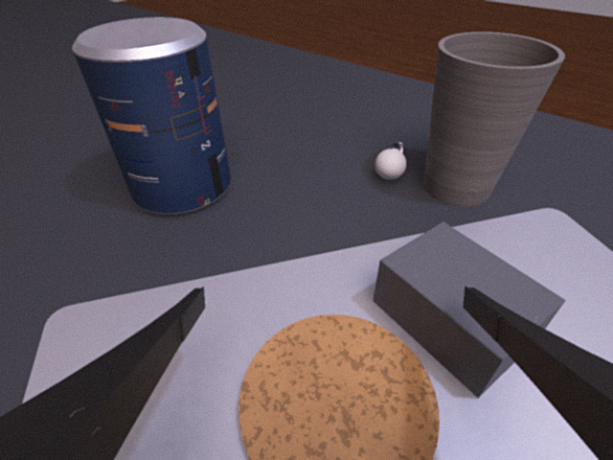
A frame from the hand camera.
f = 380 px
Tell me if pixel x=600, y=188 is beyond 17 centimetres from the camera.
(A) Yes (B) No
A
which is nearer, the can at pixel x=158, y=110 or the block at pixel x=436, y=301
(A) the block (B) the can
A
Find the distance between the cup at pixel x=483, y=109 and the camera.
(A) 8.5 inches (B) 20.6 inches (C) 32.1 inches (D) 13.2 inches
A
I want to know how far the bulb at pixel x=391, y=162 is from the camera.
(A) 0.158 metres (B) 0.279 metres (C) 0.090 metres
B
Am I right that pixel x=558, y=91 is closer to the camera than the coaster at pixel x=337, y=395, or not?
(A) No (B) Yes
A
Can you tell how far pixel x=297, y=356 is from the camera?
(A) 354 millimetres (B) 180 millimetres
B
